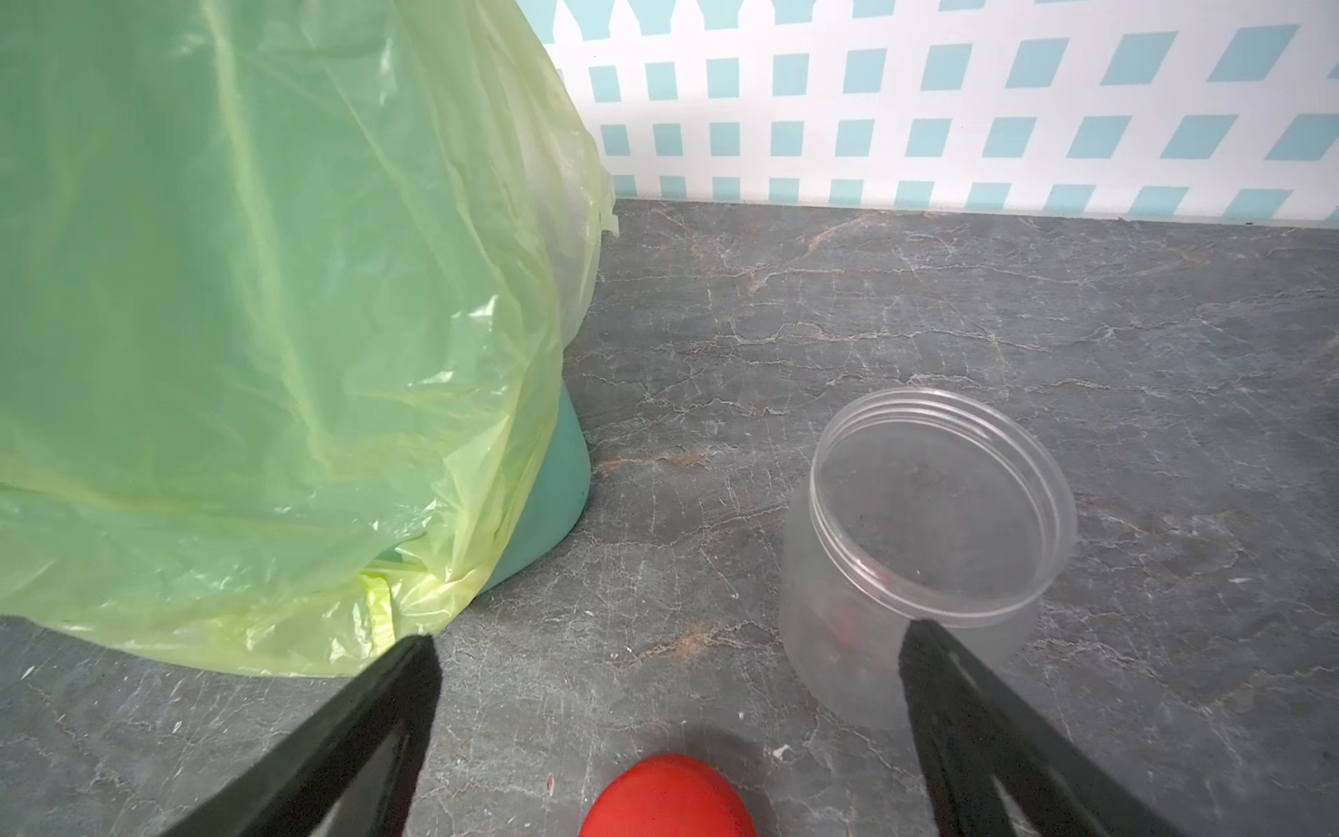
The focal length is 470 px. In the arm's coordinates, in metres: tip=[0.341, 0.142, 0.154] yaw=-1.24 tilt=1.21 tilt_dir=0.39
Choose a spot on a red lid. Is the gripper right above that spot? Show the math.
Red lid: at (671, 797)
Going straight down, the gripper lands at: (708, 767)
Offset right in the picture ≈ -0.013 m
Offset up in the picture ≈ -0.009 m
Picture right, in the arm's axes = (cos(yaw), sin(yaw)) = (cos(-1.24), sin(-1.24)) = (0.325, -0.946)
Picture up, in the arm's axes = (-sin(yaw), cos(yaw)) = (0.946, 0.325)
Move = offset right × picture right + offset up × picture up = -0.013 × (0.325, -0.946) + (-0.009) × (0.946, 0.325) = (-0.013, 0.009) m
Target = tip + move = (0.341, 0.142) + (-0.013, 0.009) = (0.328, 0.151) m
Length of the move = √((-0.013)² + 0.009²) = 0.016 m
Lined up (within 0.02 m)? 0.016 < 0.02, so yes
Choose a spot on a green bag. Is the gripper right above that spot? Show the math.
Green bag: at (309, 199)
Going straight down, the gripper lands at: (708, 767)
Offset right in the picture ≈ -0.067 m
Offset up in the picture ≈ 0.072 m
Picture right, in the arm's axes = (cos(yaw), sin(yaw)) = (cos(-1.24), sin(-1.24)) = (0.325, -0.946)
Picture up, in the arm's axes = (-sin(yaw), cos(yaw)) = (0.946, 0.325)
Move = offset right × picture right + offset up × picture up = -0.067 × (0.325, -0.946) + 0.072 × (0.946, 0.325) = (0.046, 0.087) m
Target = tip + move = (0.341, 0.142) + (0.046, 0.087) = (0.387, 0.229) m
Length of the move = √(0.046² + 0.087²) = 0.098 m
Lined up (within 0.02 m)? 0.098 ≥ 0.02, so no
